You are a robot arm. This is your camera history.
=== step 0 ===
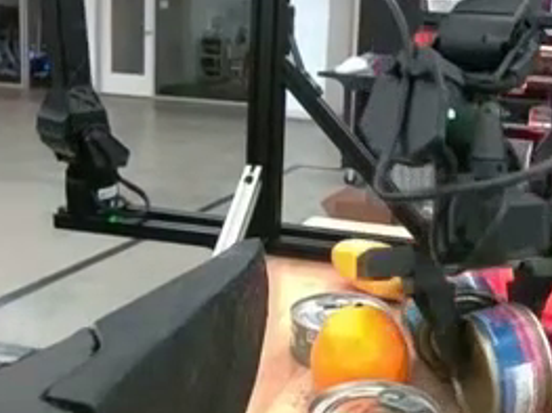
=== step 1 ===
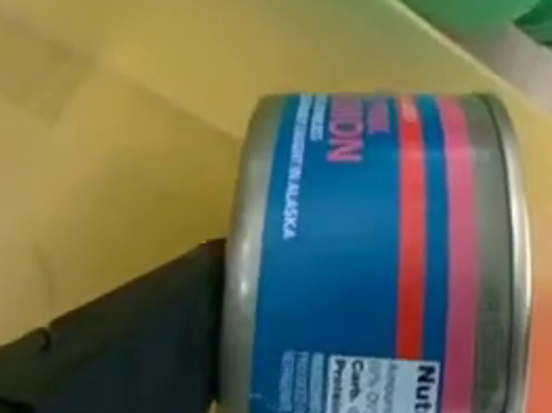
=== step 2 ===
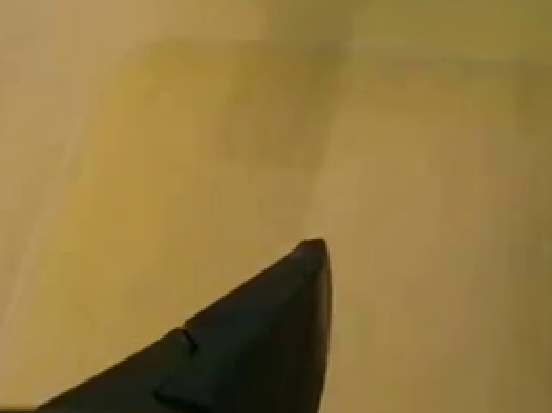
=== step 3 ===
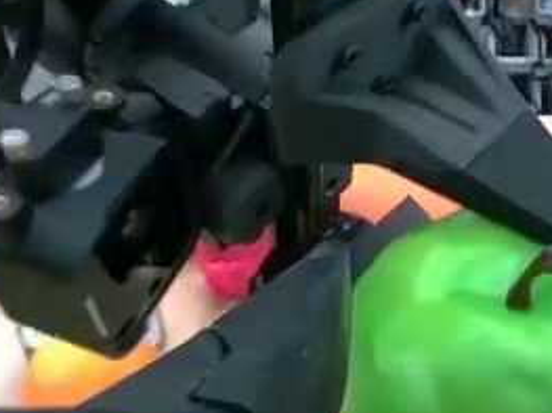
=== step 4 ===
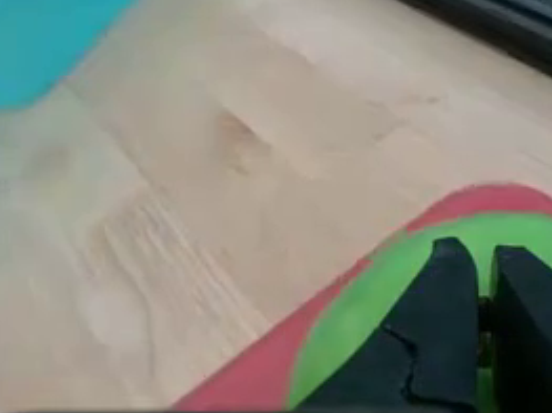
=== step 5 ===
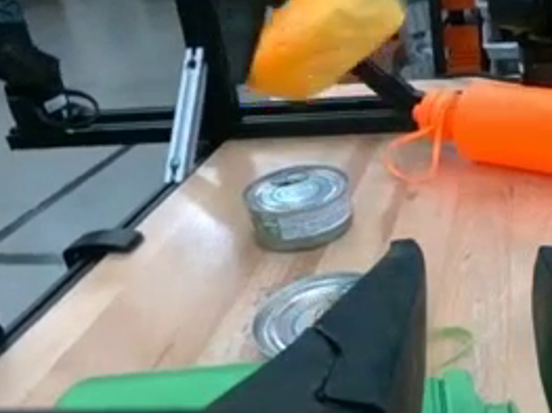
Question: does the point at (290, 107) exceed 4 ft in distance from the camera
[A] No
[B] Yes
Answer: [A] No

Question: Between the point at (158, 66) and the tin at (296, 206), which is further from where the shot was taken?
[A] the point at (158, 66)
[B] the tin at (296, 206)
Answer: [A] the point at (158, 66)

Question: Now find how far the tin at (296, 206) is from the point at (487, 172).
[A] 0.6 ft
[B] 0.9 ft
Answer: [A] 0.6 ft

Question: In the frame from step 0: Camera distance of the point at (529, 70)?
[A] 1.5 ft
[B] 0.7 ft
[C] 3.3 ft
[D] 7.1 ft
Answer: [A] 1.5 ft

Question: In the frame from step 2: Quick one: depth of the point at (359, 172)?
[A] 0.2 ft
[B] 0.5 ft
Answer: [B] 0.5 ft

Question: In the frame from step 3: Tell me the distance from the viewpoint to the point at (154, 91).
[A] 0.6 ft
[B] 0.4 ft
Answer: [A] 0.6 ft

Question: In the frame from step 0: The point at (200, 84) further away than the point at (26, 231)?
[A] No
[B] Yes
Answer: [B] Yes

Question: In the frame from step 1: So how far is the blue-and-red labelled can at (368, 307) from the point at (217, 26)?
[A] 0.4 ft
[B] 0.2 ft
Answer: [A] 0.4 ft

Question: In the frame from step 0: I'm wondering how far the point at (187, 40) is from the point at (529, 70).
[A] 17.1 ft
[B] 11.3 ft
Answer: [A] 17.1 ft

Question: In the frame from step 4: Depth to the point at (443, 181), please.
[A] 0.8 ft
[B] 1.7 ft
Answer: [A] 0.8 ft

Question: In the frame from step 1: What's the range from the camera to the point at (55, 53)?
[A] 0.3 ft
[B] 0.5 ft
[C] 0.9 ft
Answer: [B] 0.5 ft

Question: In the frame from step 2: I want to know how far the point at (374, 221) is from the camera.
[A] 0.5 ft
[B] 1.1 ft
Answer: [A] 0.5 ft

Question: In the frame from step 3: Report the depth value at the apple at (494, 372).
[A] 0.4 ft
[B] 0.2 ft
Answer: [A] 0.4 ft

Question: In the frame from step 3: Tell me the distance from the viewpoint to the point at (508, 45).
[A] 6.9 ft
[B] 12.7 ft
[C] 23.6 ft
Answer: [A] 6.9 ft

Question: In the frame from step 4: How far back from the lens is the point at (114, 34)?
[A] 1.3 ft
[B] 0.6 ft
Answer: [A] 1.3 ft

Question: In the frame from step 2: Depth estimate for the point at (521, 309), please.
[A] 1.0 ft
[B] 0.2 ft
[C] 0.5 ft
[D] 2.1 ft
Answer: [C] 0.5 ft

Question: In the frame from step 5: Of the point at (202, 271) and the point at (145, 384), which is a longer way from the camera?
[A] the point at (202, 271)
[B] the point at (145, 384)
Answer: [A] the point at (202, 271)

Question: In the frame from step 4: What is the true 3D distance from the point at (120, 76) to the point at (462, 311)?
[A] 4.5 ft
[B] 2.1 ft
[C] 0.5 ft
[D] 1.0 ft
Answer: [D] 1.0 ft

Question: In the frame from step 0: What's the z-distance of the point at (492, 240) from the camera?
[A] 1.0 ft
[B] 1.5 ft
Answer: [B] 1.5 ft

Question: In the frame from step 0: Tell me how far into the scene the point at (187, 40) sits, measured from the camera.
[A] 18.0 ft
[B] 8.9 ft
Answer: [A] 18.0 ft

